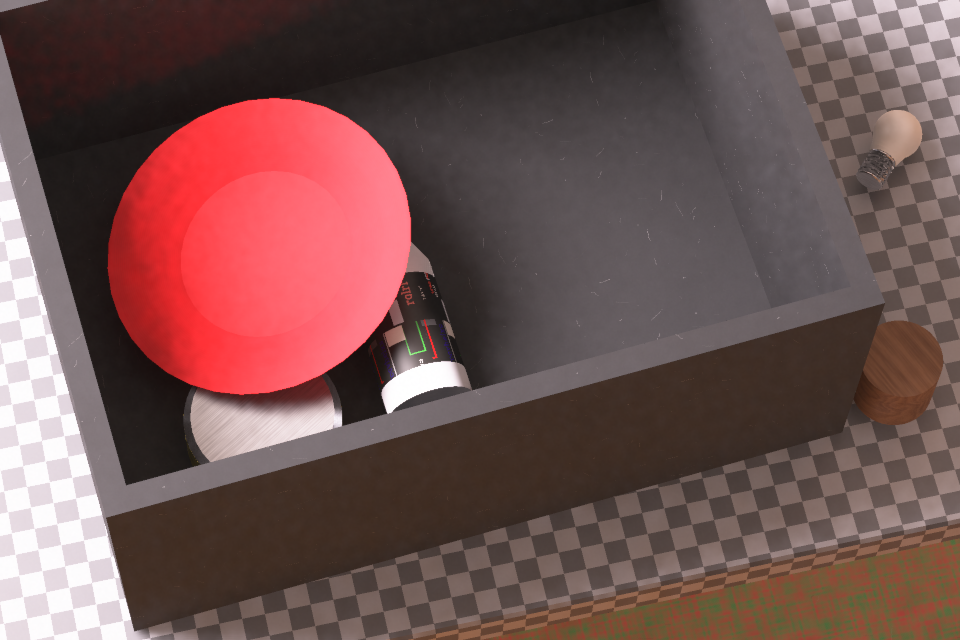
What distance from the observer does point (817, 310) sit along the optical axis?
1.56 meters

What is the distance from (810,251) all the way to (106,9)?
0.39 metres

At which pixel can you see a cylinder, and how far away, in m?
(899, 373), 1.685 m

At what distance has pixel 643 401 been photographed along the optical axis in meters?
1.58

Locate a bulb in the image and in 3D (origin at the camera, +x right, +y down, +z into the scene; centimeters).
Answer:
(889, 147), at (23.1, -9.7, 176.1)

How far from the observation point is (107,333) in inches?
67.93

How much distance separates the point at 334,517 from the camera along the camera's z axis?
1595 mm

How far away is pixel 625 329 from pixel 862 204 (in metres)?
0.16

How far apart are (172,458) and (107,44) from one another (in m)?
0.23

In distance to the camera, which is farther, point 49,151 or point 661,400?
point 49,151

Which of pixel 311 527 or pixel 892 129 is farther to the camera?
pixel 892 129

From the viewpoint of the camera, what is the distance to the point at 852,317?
1.56 meters

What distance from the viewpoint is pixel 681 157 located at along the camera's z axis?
177.8cm

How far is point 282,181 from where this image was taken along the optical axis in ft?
5.62

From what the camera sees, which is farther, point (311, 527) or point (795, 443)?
point (795, 443)

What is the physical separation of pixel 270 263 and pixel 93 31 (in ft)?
0.52

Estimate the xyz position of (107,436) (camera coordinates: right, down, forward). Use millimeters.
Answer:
(-181, 57, 1520)

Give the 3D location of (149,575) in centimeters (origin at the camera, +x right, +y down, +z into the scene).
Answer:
(-16.8, 13.0, 159.0)

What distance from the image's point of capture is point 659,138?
5.849 feet
